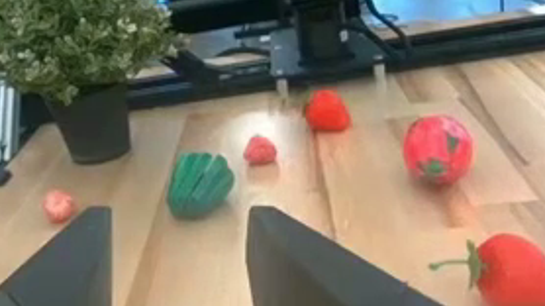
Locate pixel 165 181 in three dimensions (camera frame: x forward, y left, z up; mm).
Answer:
(575, 99, -26)

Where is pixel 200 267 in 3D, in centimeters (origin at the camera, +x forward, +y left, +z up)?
(44.4, 5.1, -7.9)

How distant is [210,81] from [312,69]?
0.402ft

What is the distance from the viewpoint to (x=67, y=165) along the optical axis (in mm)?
640

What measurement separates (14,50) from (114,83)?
0.337ft

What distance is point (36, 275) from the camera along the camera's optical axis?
74mm

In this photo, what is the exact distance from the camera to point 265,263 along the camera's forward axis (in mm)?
98

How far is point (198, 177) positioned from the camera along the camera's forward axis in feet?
1.644

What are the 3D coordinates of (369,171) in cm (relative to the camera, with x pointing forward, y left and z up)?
(54.8, -7.4, -1.4)

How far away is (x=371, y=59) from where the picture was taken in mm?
740

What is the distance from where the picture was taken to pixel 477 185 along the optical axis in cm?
50.5

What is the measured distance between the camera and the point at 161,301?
41.2 cm

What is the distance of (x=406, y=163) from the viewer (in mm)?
504

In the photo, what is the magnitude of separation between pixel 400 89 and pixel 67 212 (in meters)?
0.375

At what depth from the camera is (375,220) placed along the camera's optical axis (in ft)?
1.565
